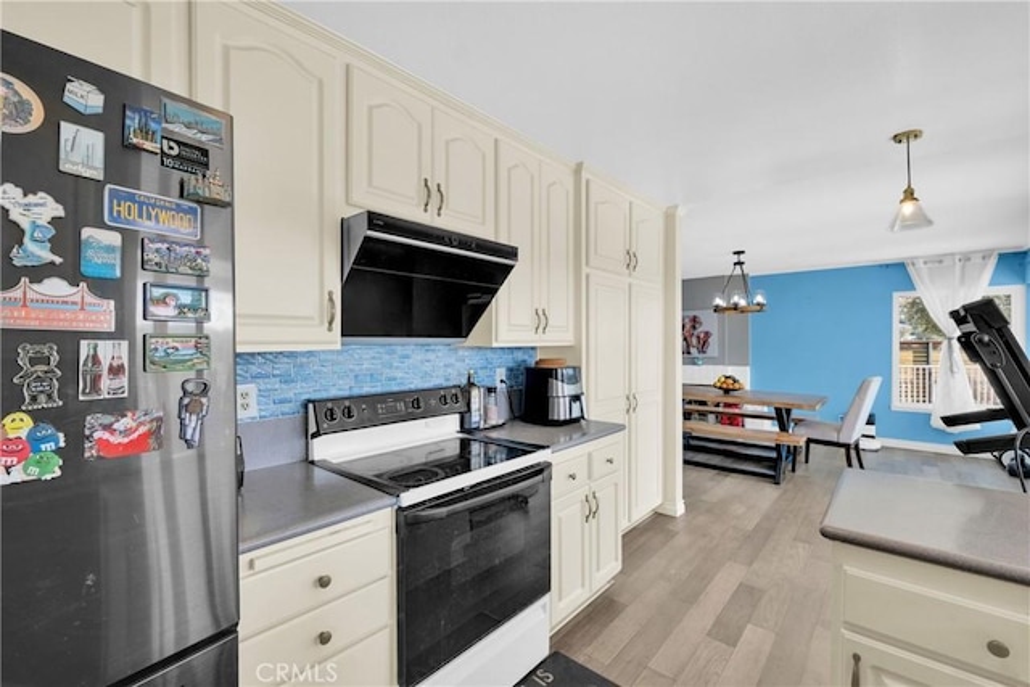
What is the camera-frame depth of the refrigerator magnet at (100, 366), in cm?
79.8
